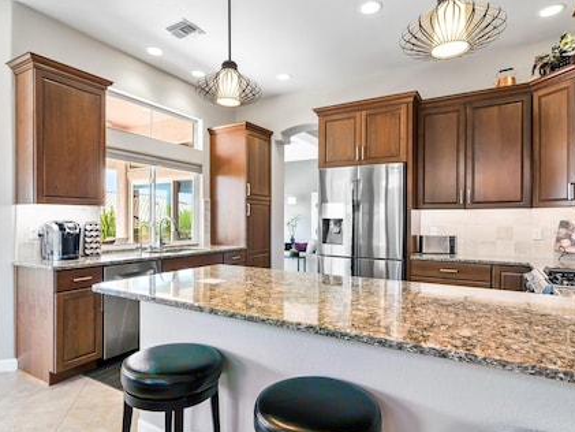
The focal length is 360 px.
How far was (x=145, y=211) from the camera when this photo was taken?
168 inches

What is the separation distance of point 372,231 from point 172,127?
113 inches

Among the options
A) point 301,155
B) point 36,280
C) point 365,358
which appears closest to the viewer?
point 365,358

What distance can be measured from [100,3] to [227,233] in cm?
288

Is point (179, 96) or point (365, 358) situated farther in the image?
point (179, 96)

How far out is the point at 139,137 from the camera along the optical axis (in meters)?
4.04

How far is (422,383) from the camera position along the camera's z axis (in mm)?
1225

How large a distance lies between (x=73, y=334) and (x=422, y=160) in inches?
146

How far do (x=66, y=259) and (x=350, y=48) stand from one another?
11.3ft

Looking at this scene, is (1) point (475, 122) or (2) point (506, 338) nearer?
(2) point (506, 338)

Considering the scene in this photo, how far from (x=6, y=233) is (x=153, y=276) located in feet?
6.02

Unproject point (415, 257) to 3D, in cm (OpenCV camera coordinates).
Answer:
(126, 42, 359)

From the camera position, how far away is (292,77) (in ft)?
15.2

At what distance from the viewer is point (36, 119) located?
2.84 meters

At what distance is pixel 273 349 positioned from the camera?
5.05 ft

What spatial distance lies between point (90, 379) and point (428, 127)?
3.99m

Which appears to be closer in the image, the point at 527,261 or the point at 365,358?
the point at 365,358

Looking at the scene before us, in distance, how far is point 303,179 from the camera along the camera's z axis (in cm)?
1071

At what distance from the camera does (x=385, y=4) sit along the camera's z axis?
3123 mm

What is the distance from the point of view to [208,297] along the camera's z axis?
5.05 feet

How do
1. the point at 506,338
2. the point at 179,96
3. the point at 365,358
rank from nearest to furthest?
the point at 506,338 → the point at 365,358 → the point at 179,96

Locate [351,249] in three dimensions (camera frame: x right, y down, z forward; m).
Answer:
(0.69, 0.37, 3.94)

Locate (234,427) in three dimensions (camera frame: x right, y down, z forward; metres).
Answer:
(-0.26, 1.01, 1.68)
